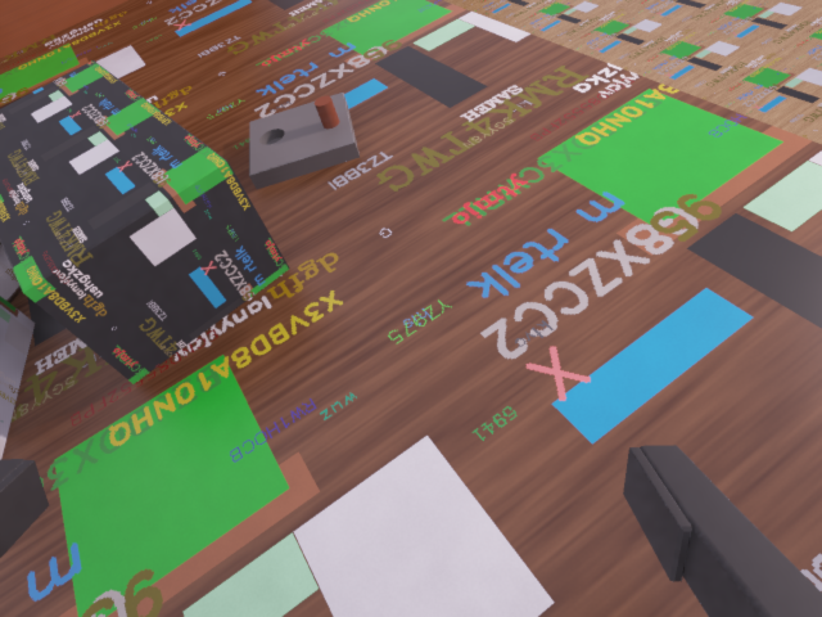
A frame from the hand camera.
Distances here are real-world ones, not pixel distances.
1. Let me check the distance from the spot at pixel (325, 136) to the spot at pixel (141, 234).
approx. 13.8 cm
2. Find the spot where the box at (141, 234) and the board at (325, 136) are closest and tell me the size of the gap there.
approx. 2.2 cm
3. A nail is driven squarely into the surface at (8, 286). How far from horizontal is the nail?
approx. 1 deg
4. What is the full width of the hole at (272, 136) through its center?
approx. 1.6 cm
